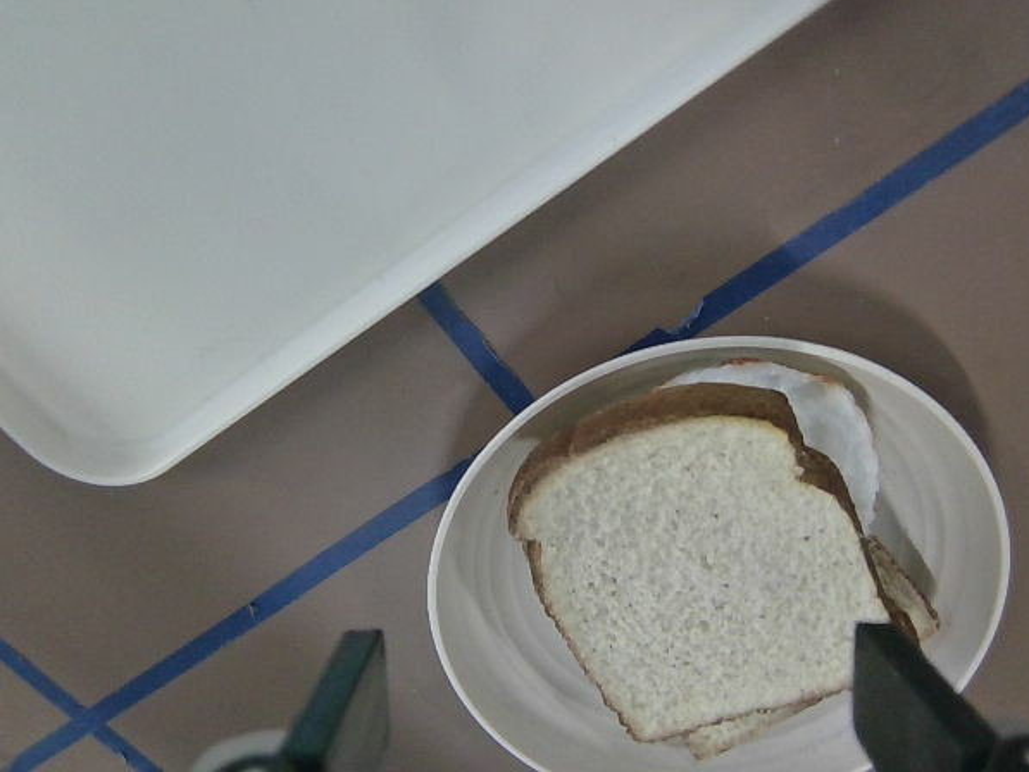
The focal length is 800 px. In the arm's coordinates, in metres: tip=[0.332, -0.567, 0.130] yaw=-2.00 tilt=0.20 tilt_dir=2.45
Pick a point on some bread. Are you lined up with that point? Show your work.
Bread: at (707, 583)
Where the gripper would land: (609, 472)
Offset right in the image ~ 0.030 m
Offset up in the image ~ -0.040 m
Image right, in the arm's axes = (cos(yaw), sin(yaw)) = (cos(-2.00), sin(-2.00)) = (-0.416, -0.909)
Image up, in the arm's axes = (-sin(yaw), cos(yaw)) = (0.909, -0.416)
Move = offset right * image right + offset up * image up = 0.030 * (-0.416, -0.909) + (-0.040) * (0.909, -0.416) = (-0.049, -0.011) m
Target = tip + move = (0.332, -0.567) + (-0.049, -0.011) = (0.283, -0.578) m
Length of the move = sqrt((-0.049)**2 + (-0.011)**2) = 0.050 m
Lined up (within 0.02 m)? 0.050 >= 0.02, so no
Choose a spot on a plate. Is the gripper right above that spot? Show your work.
Plate: at (514, 676)
Where the gripper would land: (609, 472)
Offset right in the image ~ -0.036 m
Offset up in the image ~ -0.104 m
Image right, in the arm's axes = (cos(yaw), sin(yaw)) = (cos(-2.00), sin(-2.00)) = (-0.416, -0.909)
Image up, in the arm's axes = (-sin(yaw), cos(yaw)) = (0.909, -0.416)
Move = offset right * image right + offset up * image up = -0.036 * (-0.416, -0.909) + (-0.104) * (0.909, -0.416) = (-0.080, 0.076) m
Target = tip + move = (0.332, -0.567) + (-0.080, 0.076) = (0.252, -0.491) m
Length of the move = sqrt((-0.080)**2 + 0.076**2) = 0.110 m
Lined up (within 0.02 m)? 0.110 >= 0.02, so no
